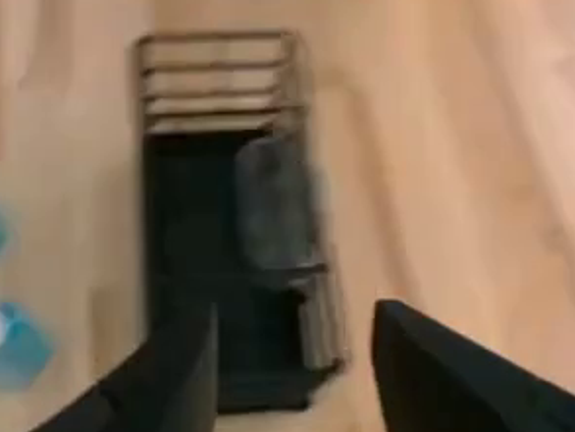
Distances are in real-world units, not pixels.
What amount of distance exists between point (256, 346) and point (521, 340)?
0.15m

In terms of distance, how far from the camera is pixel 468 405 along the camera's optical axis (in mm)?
74

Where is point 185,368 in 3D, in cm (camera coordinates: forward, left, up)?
(7.8, 1.3, -1.9)

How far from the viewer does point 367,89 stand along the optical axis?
16.04 inches

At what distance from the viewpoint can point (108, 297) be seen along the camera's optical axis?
0.33 metres

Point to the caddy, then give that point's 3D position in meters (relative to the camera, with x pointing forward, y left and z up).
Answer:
(226,205), at (0.353, 0.034, 0.006)

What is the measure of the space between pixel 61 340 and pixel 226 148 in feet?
0.46

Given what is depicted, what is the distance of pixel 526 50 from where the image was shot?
1.434 ft

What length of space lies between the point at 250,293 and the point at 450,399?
0.858ft

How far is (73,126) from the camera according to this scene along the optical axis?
0.37 m

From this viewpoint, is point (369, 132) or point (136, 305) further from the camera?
point (369, 132)

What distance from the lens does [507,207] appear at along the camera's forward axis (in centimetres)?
38.8

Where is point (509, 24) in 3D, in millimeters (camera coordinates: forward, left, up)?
(444, -150, 130)

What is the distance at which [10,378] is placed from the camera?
0.29 m

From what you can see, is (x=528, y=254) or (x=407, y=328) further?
(x=528, y=254)

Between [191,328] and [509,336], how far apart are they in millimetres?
301

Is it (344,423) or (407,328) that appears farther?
(344,423)

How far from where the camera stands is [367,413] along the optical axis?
1.077 feet
